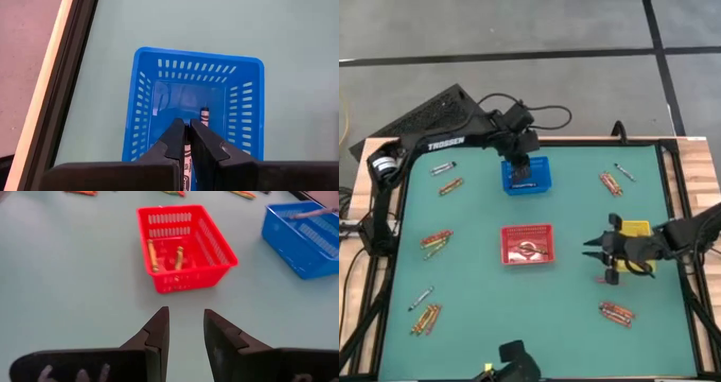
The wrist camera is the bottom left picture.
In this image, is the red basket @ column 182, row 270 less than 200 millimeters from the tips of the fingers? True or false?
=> True
